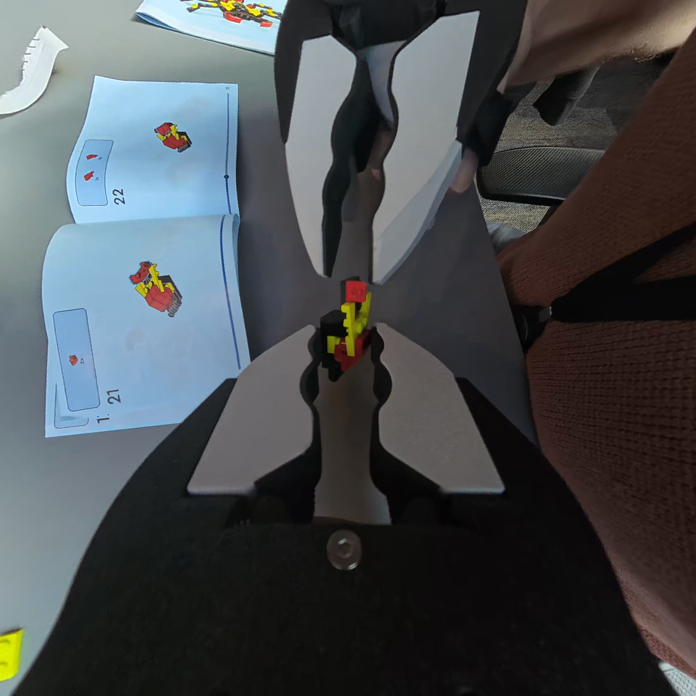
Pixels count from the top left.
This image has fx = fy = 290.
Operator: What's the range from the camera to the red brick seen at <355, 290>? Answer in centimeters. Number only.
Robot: 11.8
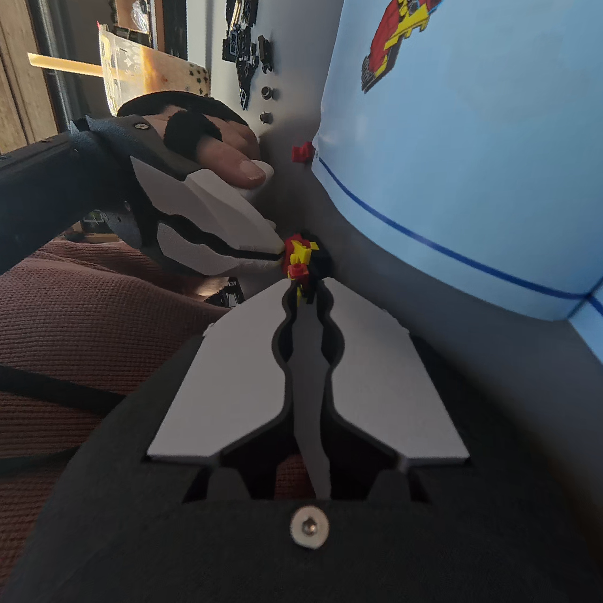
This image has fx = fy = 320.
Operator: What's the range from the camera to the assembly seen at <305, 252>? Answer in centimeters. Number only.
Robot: 14.1
